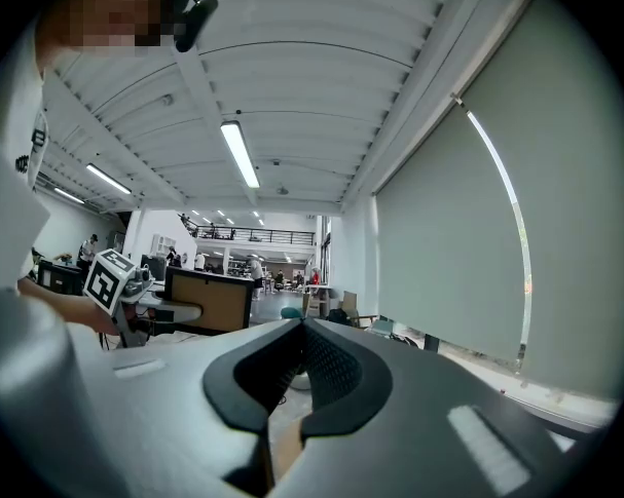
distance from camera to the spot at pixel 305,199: 340 cm
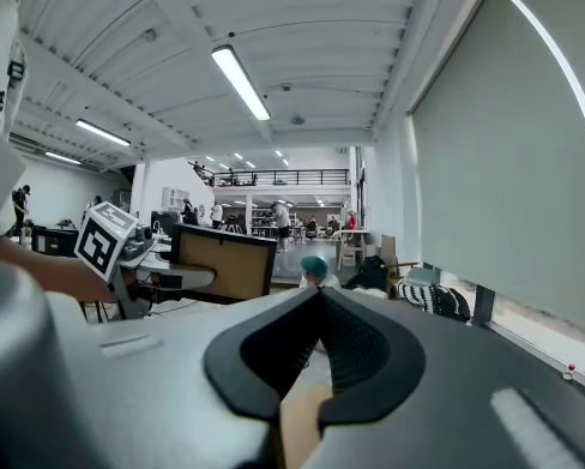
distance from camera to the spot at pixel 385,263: 229 cm
